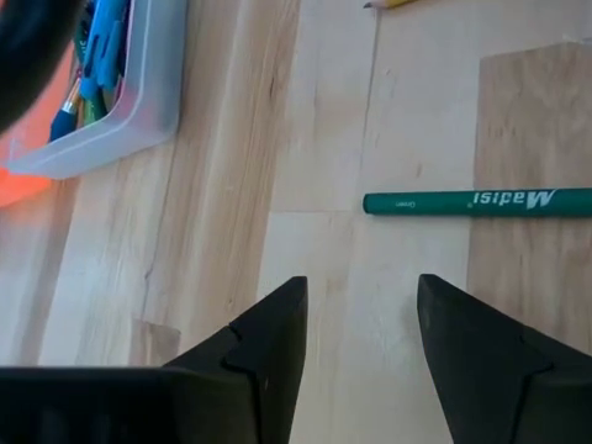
How far back from the lens is the green crayon near (517, 201)? Give it in cm. -> 11.5 cm
How far back from the lens is the spot at pixel (406, 56)? Give it in cm. -> 15.7 cm
How far back from the lens is the spot at pixel (193, 338)? Give it in cm. -> 19.3 cm
How far back from the lens is the spot at pixel (572, 104)? Give it in cm. -> 11.8 cm
How far back from the lens is the spot at pixel (491, 138)? Give it in cm. -> 13.0 cm
